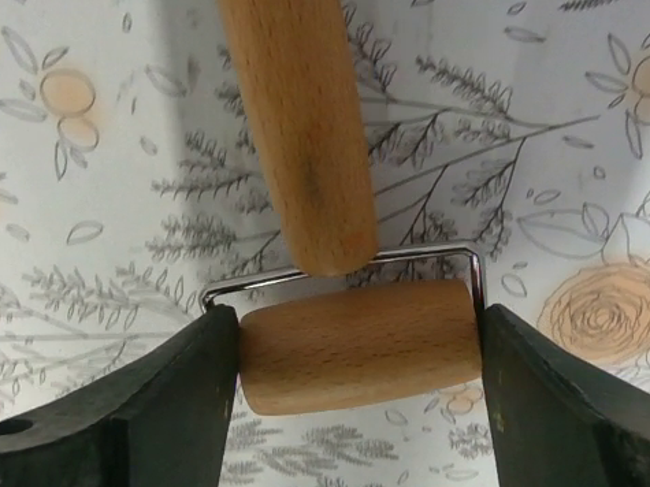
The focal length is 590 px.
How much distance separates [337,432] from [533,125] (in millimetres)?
121

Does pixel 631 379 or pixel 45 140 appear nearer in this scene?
pixel 45 140

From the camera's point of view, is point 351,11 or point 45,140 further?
point 45,140

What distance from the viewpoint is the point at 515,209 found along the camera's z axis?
153 mm

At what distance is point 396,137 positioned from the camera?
0.474 feet

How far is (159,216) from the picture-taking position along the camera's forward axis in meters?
0.160

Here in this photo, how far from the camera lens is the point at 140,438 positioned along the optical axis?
3.50 inches

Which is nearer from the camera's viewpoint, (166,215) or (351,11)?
(351,11)

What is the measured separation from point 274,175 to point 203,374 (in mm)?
44

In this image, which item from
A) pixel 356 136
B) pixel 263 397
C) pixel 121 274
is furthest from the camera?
pixel 121 274

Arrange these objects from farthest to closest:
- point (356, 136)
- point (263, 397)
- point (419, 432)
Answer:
point (419, 432), point (263, 397), point (356, 136)

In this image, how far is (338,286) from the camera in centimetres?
16.7

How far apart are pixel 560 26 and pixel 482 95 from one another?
22mm

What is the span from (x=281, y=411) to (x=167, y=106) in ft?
0.268

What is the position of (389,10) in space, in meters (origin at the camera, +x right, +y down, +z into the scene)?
(0.014, -0.051, 0.129)

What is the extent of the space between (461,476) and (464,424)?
0.091 feet

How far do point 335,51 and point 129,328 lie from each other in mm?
110

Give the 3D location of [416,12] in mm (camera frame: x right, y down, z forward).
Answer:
(20, -51, 129)

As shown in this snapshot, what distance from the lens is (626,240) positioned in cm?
15.5

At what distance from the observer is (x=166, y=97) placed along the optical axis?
143mm

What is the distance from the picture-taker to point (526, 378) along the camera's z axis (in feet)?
0.340

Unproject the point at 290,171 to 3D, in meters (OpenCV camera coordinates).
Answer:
(-0.007, -0.015, 0.126)

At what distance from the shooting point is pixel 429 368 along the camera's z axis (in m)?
0.143
